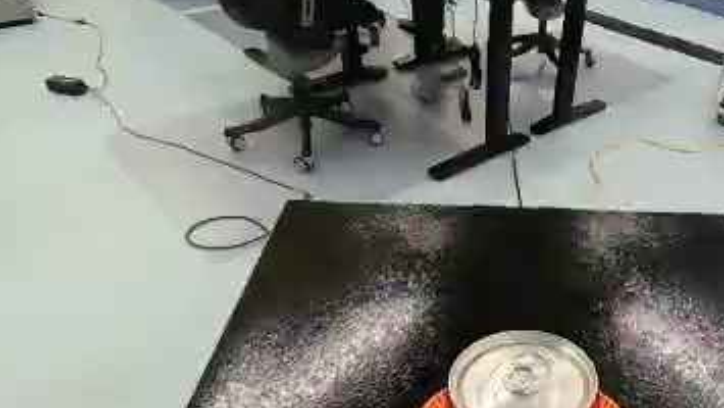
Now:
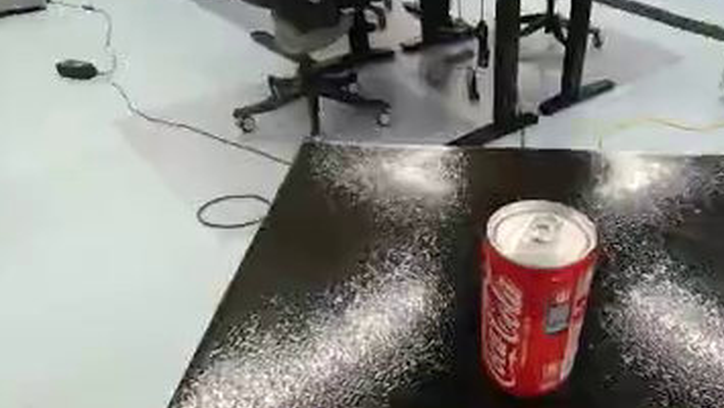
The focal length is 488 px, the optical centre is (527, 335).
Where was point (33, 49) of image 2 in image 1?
[23, 63]
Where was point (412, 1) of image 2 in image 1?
[406, 18]
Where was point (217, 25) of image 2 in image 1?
[210, 41]
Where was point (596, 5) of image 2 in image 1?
[588, 25]
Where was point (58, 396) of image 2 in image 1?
out of view
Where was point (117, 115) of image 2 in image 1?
[107, 132]
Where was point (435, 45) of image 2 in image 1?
[428, 64]
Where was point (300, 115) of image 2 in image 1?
[292, 134]
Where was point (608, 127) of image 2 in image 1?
[600, 148]
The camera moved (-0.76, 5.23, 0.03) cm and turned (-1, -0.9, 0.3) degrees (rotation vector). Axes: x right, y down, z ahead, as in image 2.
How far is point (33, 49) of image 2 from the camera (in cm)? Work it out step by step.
Match in image 1: (23, 63)
Lens distortion: too large to triangulate
Estimated depth ≈ 251.4 cm
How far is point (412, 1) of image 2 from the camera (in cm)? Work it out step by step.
Match in image 1: (406, 18)
Lens distortion: small
Without the rotation = (406, 18) rotated by (1, 0.9, -0.3) degrees = (411, 8)
Disparity in y = 8 - 1 = 7 px, too small to triangulate
Estimated depth ≈ 341.0 cm
